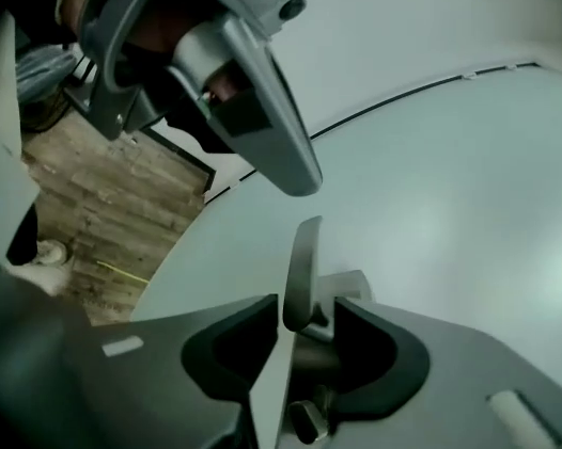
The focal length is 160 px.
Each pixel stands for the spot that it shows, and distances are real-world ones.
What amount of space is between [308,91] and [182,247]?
3.282 feet

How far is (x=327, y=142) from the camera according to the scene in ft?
1.952

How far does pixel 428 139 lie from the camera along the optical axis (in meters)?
0.339

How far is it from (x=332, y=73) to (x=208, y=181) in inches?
38.17

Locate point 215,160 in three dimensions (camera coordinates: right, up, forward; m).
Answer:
(-0.452, 0.427, 1.032)

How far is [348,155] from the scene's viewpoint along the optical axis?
510mm

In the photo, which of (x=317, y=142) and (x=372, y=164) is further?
(x=317, y=142)

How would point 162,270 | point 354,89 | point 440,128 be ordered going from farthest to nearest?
point 162,270, point 354,89, point 440,128

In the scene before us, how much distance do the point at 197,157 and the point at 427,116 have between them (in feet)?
4.131

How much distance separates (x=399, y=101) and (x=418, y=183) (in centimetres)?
40.9

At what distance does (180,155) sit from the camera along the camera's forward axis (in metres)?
0.946

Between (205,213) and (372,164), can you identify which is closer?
(372,164)

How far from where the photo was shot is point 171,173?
893 millimetres

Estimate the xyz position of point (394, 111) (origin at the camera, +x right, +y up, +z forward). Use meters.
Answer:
(0.418, 0.437, 0.442)

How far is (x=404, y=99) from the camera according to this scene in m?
0.426

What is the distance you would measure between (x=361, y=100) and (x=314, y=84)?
0.204 m

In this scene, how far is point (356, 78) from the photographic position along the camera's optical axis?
0.451 m

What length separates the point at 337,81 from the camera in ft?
1.578

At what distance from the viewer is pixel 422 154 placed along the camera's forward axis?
345 millimetres

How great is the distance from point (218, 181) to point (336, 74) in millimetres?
858

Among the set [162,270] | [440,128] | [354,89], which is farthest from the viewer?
[162,270]

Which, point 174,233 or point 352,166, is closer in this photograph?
point 352,166

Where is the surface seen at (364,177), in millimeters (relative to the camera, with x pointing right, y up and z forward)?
(256, 147, 443)
